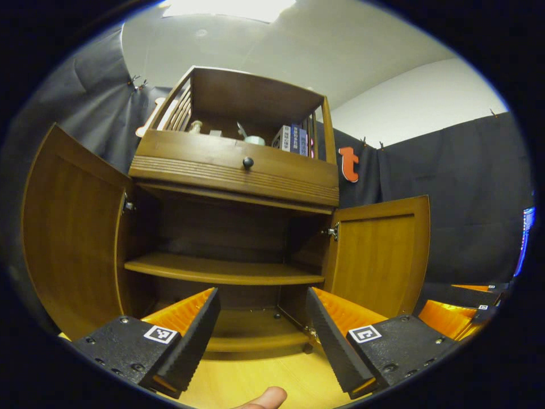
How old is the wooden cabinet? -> Can't tell from the photo.
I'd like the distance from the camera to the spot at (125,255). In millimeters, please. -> 301 millimetres
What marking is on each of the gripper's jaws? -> Each jaw has a square black-and-white marker on it.
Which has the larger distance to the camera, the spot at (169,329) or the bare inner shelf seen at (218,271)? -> The bare inner shelf seen at (218,271)
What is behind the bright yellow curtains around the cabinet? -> The curtains around the cabinet are black, not yellow, and what is behind them can't be seen.
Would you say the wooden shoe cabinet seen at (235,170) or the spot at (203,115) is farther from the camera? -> The spot at (203,115)
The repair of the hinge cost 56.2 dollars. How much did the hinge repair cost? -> The hinge repair cost 56.2 dollars.
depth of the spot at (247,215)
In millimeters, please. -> 706 millimetres
